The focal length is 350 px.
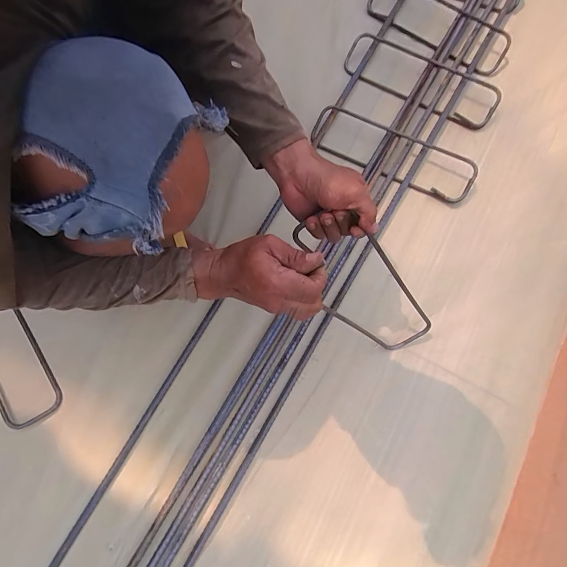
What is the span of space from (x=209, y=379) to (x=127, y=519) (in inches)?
8.96

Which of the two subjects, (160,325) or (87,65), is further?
(160,325)

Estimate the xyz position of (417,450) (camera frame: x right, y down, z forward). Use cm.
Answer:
(21.1, 26.4, 54.7)

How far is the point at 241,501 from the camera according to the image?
52.2 cm

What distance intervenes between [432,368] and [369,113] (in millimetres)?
500

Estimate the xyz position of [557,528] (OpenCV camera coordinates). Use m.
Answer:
(0.428, 0.382, 0.540)

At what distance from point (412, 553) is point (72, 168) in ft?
2.10

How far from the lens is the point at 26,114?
7.52 inches

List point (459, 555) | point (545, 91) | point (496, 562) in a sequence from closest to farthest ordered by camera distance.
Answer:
point (459, 555)
point (496, 562)
point (545, 91)

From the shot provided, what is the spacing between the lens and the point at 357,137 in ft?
2.19

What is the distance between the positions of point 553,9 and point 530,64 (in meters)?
0.16

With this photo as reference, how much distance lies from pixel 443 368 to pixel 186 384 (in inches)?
16.69

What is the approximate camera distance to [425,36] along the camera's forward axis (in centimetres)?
73.4

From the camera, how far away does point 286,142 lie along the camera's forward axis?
1.162 ft

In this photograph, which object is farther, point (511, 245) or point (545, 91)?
point (545, 91)

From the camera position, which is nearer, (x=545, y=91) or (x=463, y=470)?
(x=463, y=470)

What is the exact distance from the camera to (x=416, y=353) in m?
0.58

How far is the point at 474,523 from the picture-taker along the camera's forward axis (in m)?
0.53

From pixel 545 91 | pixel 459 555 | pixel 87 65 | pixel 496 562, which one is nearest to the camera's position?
pixel 87 65

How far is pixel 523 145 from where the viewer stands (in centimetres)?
69.3

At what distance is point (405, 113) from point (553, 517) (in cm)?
74.3

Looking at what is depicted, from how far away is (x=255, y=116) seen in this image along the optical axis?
0.35 m

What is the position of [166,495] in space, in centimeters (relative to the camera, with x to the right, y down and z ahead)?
(-17.5, 31.6, 51.6)
